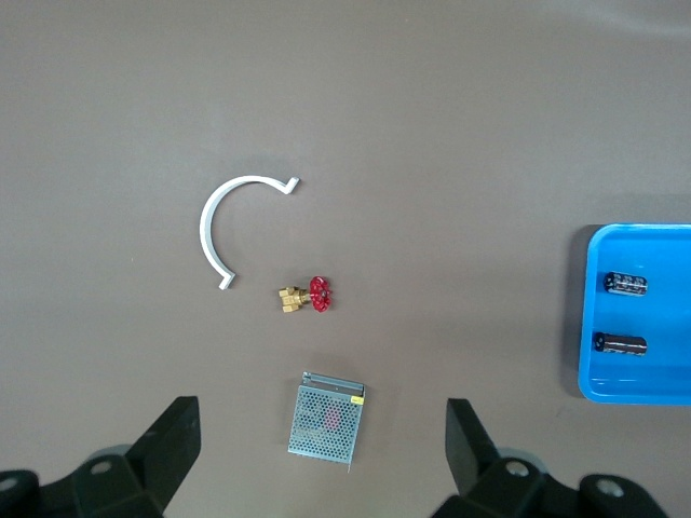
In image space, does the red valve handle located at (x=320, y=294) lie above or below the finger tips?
In the picture, the red valve handle located at (x=320, y=294) is above the finger tips.

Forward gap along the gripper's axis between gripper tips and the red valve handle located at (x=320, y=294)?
It's 43.8 cm.

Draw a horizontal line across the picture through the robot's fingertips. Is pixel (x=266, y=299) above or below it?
Pixel (x=266, y=299) appears above the robot's fingertips in the picture.

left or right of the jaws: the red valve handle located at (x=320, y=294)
Left, I think.

